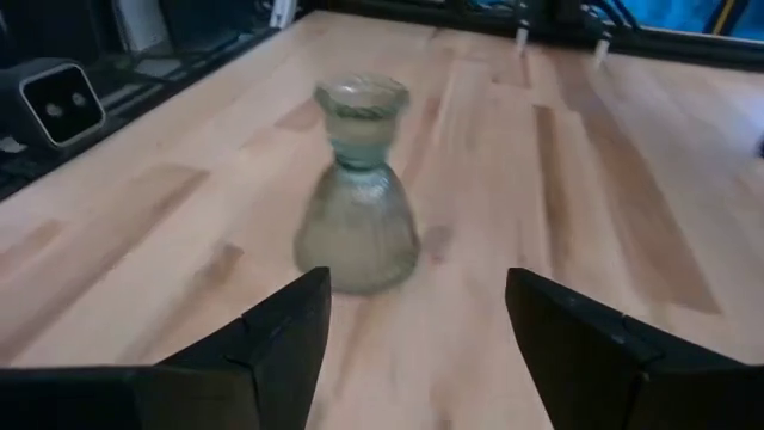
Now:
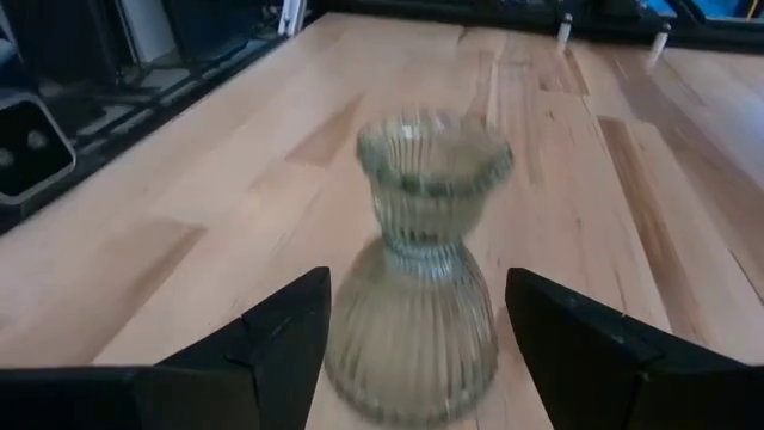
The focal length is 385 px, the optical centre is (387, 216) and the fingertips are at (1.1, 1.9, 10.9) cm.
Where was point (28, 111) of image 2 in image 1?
[72, 77]
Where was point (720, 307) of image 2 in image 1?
[589, 255]
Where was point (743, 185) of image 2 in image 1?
[634, 160]
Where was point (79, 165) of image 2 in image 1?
[107, 123]
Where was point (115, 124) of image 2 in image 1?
[132, 95]
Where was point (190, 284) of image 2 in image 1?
[198, 209]
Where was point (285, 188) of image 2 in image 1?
[271, 146]
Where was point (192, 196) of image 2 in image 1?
[197, 150]
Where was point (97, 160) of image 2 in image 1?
[118, 122]
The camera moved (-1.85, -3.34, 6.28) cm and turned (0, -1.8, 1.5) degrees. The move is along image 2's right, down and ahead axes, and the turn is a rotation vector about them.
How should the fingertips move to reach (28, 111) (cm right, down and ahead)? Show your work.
Same point in image 1: (72, 77)
Lens distortion: small
With the camera's turn undone = (72, 77) rotated by (0, 1.8, -1.5) degrees = (88, 88)
Shift in x = 88 - 28 = 60 px
Pixels from centre = 88 - 387 = -299 px
Depth = (focal length · move right - pixels from centre · move ahead) / shift = (385 · (-1.85) - (-299) · 6.28) / 60 = (-712.25 - (-1877.72)) / 60 = 1165.47 / 60 = 19.4 cm
Right of the camera ≈ -18.4 cm
Down from the camera ≈ -5.4 cm
From the fingertips = (right, down, depth) - fingertips = (-18.4, -5.4, 19.4) - (1.1, 1.9, 10.9) = (-19.5, -7.3, 8.5) cm
Between the fingers? no
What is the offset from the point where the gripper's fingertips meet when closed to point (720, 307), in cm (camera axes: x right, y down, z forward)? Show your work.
Same point in image 1: (589, 255)
Lens distortion: small
With the camera's turn undone = (589, 255) rotated by (0, 1.8, -1.5) degrees = (606, 250)
Shift in x = 606 - 720 = -114 px
Pixels from centre = 606 - 387 = 219 px
Depth = (focal length · move right - pixels from centre · move ahead) / shift = (385 · (-1.85) - 219 · 6.28) / (-114) = (-712.25 - 1375.32) / (-114) = -2087.57 / (-114) = 18.3 cm
Right of the camera ≈ 16.1 cm
Down from the camera ≈ 4.4 cm
From the fingertips = (right, down, depth) - fingertips = (16.1, 4.4, 18.3) - (1.1, 1.9, 10.9) = (15.0, 2.5, 7.4) cm
Between the fingers? no
